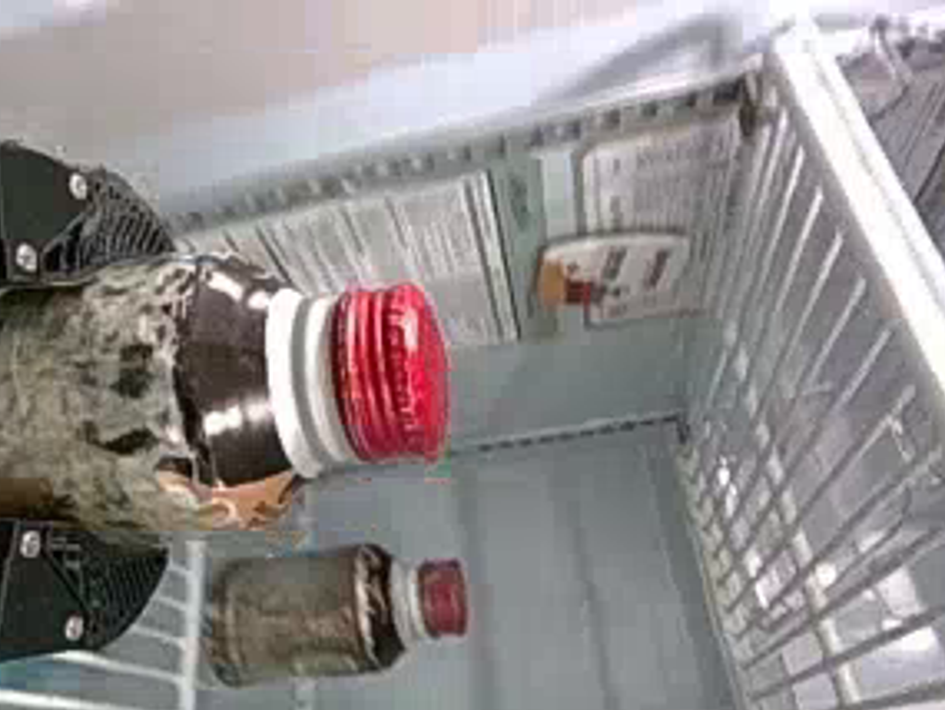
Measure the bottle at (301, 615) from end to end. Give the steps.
Real size ≈ 12.8 cm
Edge pixels: (205, 626), (466, 597)
Size in the image = √((466 − 205)² + (626 − 597)²) = 263 px
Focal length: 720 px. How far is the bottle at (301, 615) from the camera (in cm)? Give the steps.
Distance from the camera = focal length × real size ÷ size in the image = 720 × 12.8 ÷ 263 = 35.0 cm
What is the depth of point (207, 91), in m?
0.252
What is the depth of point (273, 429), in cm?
13.1
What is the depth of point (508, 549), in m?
0.514
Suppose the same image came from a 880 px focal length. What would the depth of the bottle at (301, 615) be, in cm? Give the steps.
Distance from the camera = focal length × real size ÷ size in the image = 880 × 12.8 ÷ 263 = 42.8 cm
